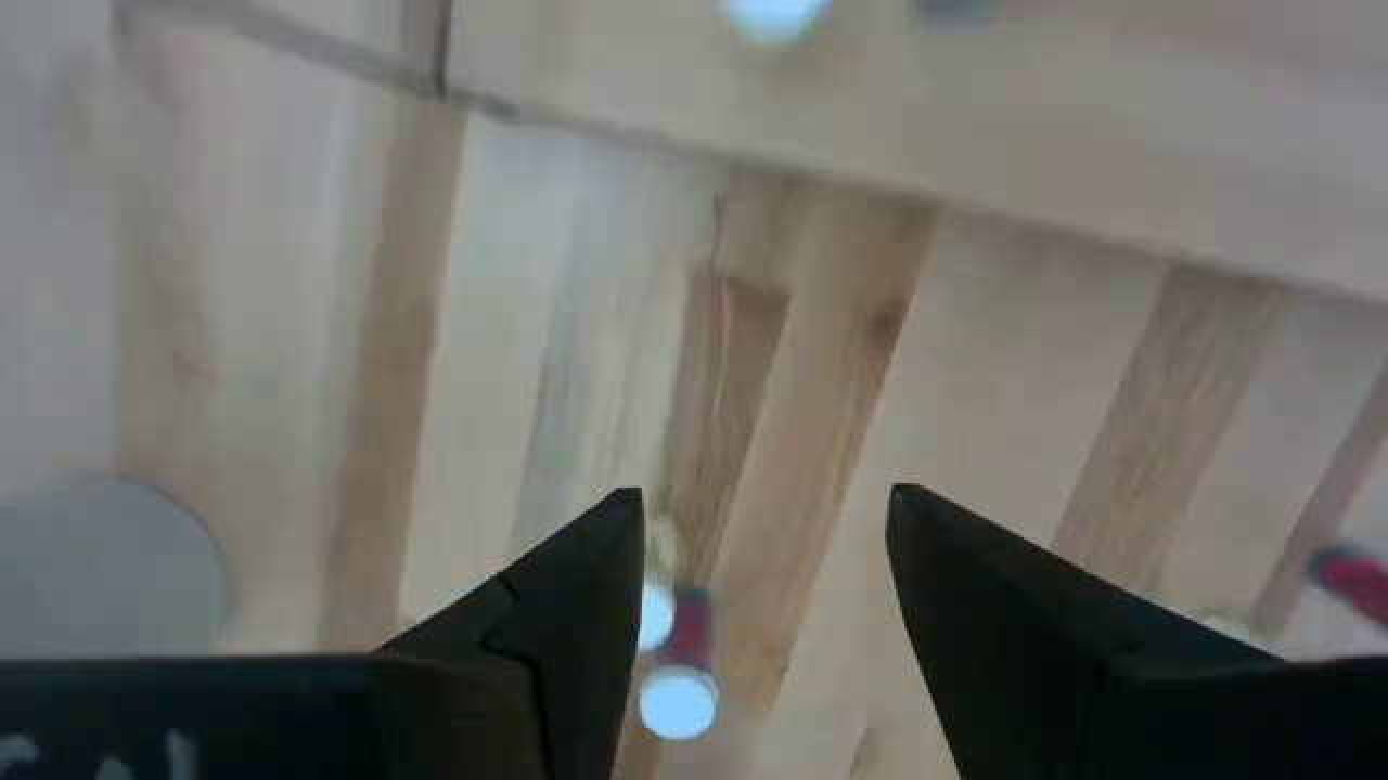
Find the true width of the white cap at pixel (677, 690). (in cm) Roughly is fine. Approximately 3 cm.
